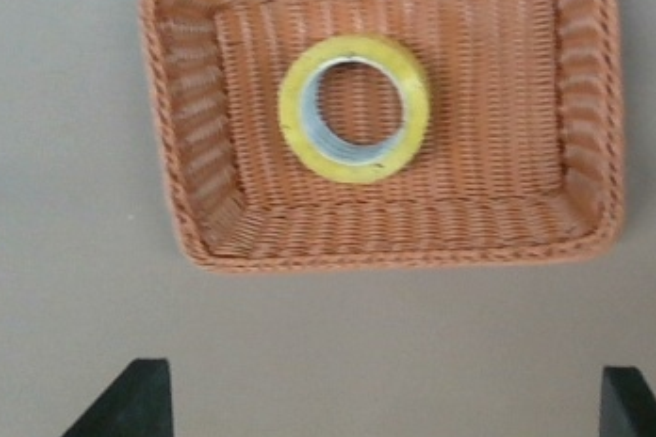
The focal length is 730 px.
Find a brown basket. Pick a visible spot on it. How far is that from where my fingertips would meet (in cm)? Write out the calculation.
Where the fingertips would meet: pixel (387, 406), depth: about 16.4 cm
Brown basket: pixel (506, 14), depth: about 57.4 cm
Ahead = object depth - fingertip depth = 57.4 - 16.4 = 41.0 cm
Right of the fingertips: about 6.7 cm
Down from the fingertips: about -15.4 cm
Straight-line distance = sqrt(ahead^2 + right^2 + down^2) = sqrt(41.0^2 + 6.7^2 + (-15.4)^2) = 44.3 cm
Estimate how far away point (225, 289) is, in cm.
64.2
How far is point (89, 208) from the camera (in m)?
0.636
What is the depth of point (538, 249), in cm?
55.1
